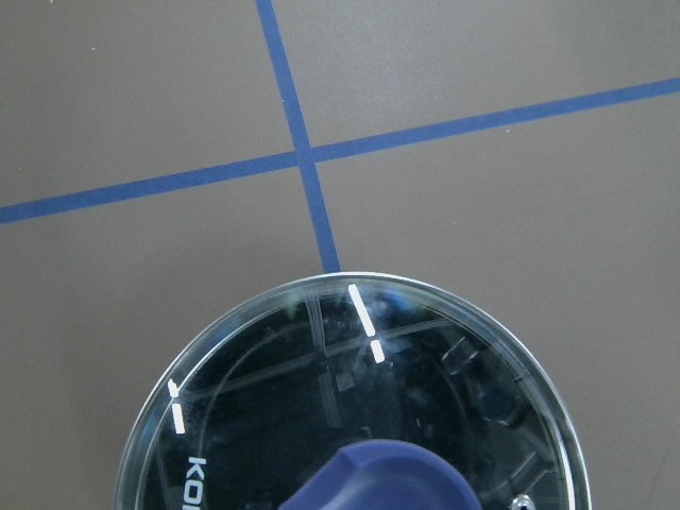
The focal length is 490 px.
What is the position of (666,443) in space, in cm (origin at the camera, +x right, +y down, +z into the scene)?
(19.4, 11.1, 29.1)

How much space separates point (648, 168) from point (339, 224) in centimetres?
21.0

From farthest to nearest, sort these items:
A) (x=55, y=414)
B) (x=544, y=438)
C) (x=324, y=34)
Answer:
(x=324, y=34) > (x=55, y=414) > (x=544, y=438)

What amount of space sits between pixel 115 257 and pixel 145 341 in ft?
0.169

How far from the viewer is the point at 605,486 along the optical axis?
0.929 feet

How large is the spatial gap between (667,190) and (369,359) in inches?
9.36

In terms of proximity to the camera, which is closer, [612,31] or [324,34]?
[324,34]

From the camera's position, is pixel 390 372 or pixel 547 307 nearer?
pixel 390 372

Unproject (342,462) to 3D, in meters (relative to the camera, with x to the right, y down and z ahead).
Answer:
(0.001, 0.058, 0.140)

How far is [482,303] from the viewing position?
0.297 metres

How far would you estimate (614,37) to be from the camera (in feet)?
1.123

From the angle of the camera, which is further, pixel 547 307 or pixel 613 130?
pixel 613 130

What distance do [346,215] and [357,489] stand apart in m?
0.185

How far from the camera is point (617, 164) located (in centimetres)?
32.4

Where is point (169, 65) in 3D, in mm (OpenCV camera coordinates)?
(-106, -120, 307)

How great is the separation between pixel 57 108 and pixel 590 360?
354 millimetres

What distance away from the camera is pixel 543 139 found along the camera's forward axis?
0.322 meters

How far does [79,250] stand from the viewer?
28.1 cm

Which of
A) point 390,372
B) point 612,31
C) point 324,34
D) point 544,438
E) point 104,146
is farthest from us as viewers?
point 612,31

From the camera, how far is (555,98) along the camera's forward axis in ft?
1.078

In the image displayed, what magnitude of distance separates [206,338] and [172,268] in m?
0.091

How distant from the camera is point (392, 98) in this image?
1.041 feet

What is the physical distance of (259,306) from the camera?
8.41 inches
